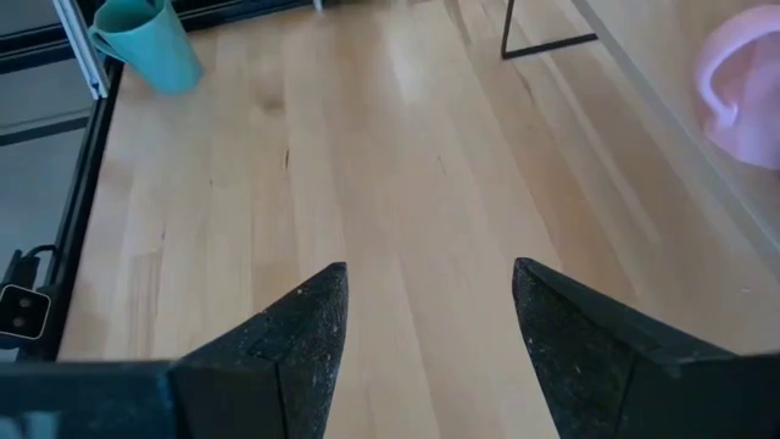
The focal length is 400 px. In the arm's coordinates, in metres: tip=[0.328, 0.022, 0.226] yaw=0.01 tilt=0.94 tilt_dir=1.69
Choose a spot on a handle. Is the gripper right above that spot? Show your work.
Handle: at (757, 22)
Where the gripper would land: (447, 407)
Error right in the image ~ 0.136 m
Error up in the image ~ 0.110 m
Image right, in the arm's axes = (cos(yaw), sin(yaw)) = (cos(0.01), sin(0.01)) = (1.000, 0.010)
Image up, in the arm's axes = (-sin(yaw), cos(yaw)) = (-0.010, 1.000)
Move = error right * image right + error up * image up = 0.136 * (1.000, 0.010) + 0.110 * (-0.010, 1.000) = (0.135, 0.111) m
Target = tip + move = (0.328, 0.022) + (0.135, 0.111) = (0.463, 0.133) m
Distance to move = sqrt(0.135**2 + 0.111**2) = 0.175 m
Lined up (within 0.02 m)? 0.175 >= 0.02, so no
